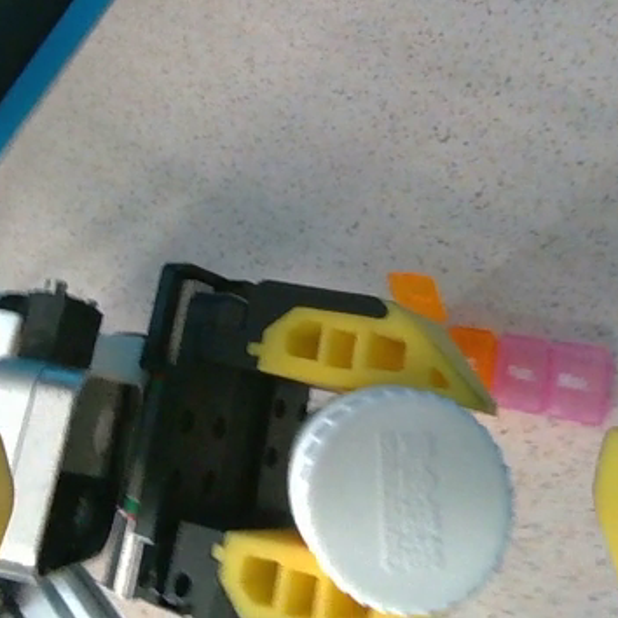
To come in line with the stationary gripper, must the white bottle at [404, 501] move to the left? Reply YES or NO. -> YES
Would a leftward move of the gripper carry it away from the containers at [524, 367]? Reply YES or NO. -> YES
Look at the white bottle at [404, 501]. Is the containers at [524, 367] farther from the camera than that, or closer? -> farther
